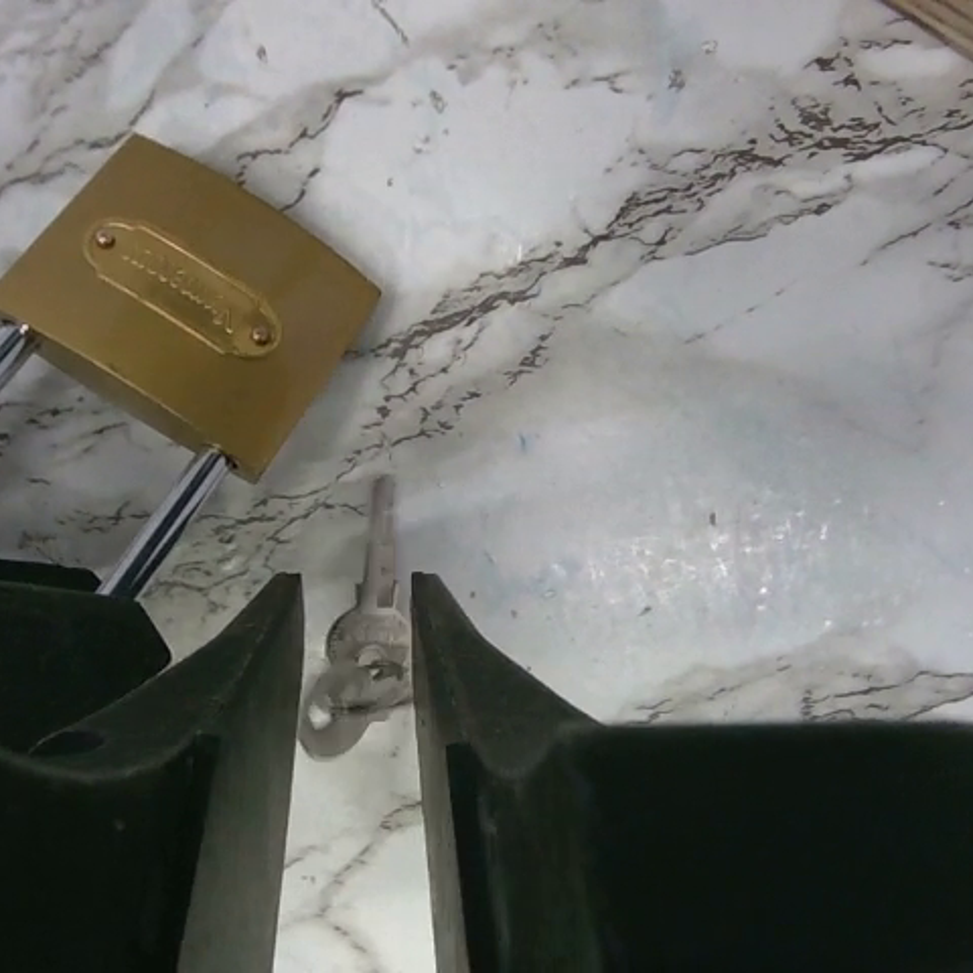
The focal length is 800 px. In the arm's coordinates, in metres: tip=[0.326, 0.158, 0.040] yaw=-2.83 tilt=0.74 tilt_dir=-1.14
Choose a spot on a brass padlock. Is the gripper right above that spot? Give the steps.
Brass padlock: pixel (171, 292)
Going straight down, the gripper lands at: (376, 564)
Gap right in the image ~ -0.034 m
Gap up in the image ~ 0.057 m
Image right, in the arm's axes = (cos(yaw), sin(yaw)) = (cos(-2.83), sin(-2.83)) = (-0.952, -0.307)
Image up, in the arm's axes = (-sin(yaw), cos(yaw)) = (0.307, -0.952)
Move = gap right * image right + gap up * image up = -0.034 * (-0.952, -0.307) + 0.057 * (0.307, -0.952) = (0.050, -0.044) m
Target = tip + move = (0.326, 0.158) + (0.050, -0.044) = (0.376, 0.114) m
Length of the move = sqrt(0.050**2 + (-0.044)**2) = 0.067 m
Lined up (within 0.02 m)? 0.067 >= 0.02, so no
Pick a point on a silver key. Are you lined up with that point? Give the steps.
Silver key: pixel (365, 684)
Going straight down, the gripper lands at: (376, 564)
Gap right in the image ~ -0.004 m
Gap up in the image ~ -0.027 m
Image right, in the arm's axes = (cos(yaw), sin(yaw)) = (cos(-2.83), sin(-2.83)) = (-0.952, -0.307)
Image up, in the arm's axes = (-sin(yaw), cos(yaw)) = (0.307, -0.952)
Move = gap right * image right + gap up * image up = -0.004 * (-0.952, -0.307) + (-0.027) * (0.307, -0.952) = (-0.004, 0.027) m
Target = tip + move = (0.326, 0.158) + (-0.004, 0.027) = (0.322, 0.185) m
Length of the move = sqrt((-0.004)**2 + 0.027**2) = 0.027 m
Lined up (within 0.02 m)? 0.027 >= 0.02, so no
